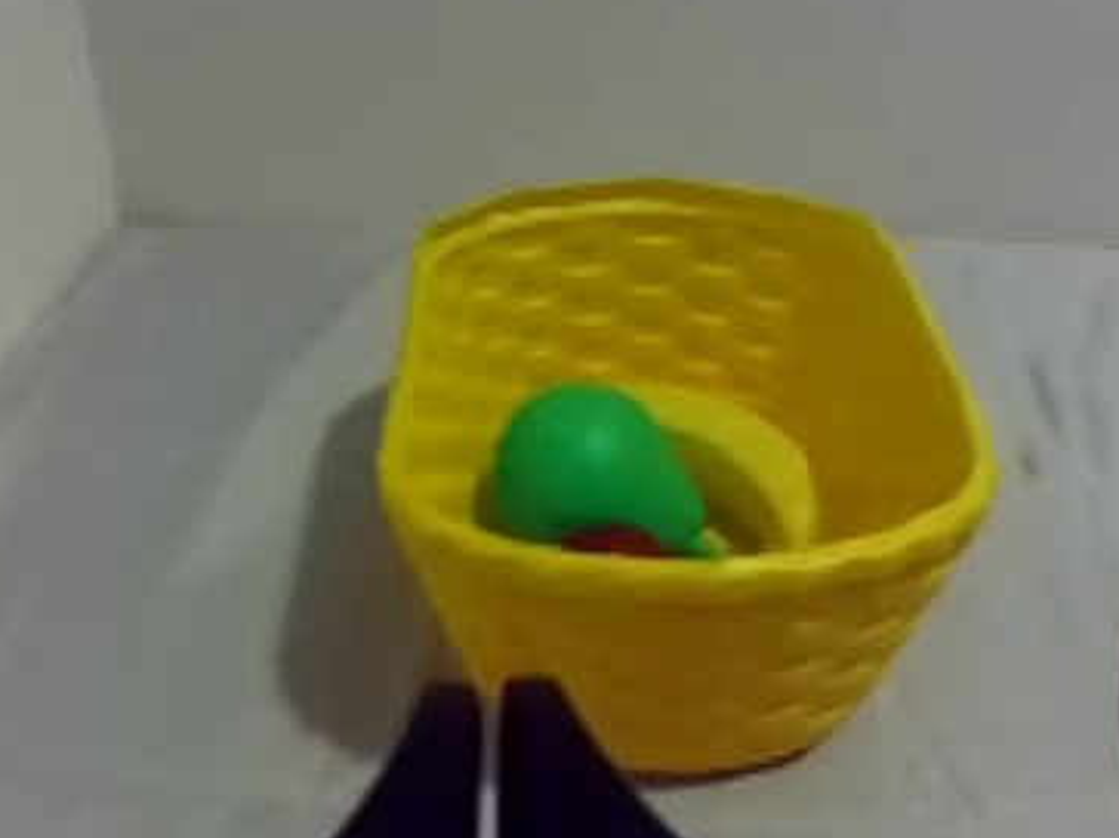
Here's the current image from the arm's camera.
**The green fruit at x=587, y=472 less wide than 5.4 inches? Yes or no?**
yes

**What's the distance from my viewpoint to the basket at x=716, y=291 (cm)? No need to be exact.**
Close to 51 centimetres.

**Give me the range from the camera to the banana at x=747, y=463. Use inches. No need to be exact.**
The depth is 18 inches.

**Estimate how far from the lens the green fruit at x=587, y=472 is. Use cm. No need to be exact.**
I'd say 43 centimetres.

